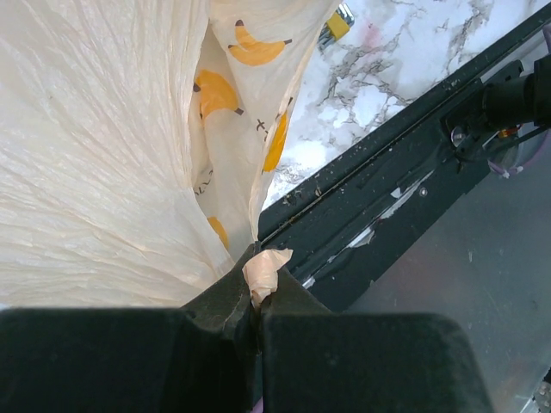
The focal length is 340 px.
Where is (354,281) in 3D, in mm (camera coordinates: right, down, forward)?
(90, 84, 398)

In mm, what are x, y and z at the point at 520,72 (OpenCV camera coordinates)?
(376, -214, 517)

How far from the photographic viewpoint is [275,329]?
0.105ft

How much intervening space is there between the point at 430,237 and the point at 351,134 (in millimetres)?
181

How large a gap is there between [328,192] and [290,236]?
0.068 meters

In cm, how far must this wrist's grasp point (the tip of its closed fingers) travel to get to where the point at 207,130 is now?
19.1

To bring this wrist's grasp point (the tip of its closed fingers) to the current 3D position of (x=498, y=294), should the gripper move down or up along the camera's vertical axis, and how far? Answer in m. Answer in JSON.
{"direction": "down", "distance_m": 0.112}

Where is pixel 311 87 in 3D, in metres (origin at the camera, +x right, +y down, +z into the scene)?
(0.036, -0.135, 0.367)

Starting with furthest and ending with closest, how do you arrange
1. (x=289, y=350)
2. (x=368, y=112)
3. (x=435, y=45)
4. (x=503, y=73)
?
(x=503, y=73), (x=435, y=45), (x=368, y=112), (x=289, y=350)

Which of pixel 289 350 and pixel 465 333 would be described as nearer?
pixel 289 350

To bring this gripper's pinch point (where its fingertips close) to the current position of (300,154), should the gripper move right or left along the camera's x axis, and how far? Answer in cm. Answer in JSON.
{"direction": "right", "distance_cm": 3.0}

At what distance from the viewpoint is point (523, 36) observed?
529mm

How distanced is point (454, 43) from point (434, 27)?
0.041 m

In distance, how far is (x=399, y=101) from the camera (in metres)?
0.421

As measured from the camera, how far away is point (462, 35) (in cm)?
46.9

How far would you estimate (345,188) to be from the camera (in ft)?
1.286

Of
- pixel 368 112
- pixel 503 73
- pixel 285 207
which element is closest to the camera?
pixel 285 207

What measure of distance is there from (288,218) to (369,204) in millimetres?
109

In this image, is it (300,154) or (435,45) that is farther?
(435,45)

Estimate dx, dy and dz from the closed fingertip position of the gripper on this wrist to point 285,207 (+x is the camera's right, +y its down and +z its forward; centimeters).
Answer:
(1.4, -2.2, 21.1)

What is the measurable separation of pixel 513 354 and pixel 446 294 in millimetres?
202

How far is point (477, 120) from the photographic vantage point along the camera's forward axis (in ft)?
1.543

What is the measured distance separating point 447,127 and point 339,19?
20.6cm

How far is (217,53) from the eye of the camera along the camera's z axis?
29.1cm

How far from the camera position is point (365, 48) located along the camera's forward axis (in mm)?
397

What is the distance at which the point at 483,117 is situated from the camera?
0.472m

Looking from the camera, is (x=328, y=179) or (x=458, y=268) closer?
(x=328, y=179)
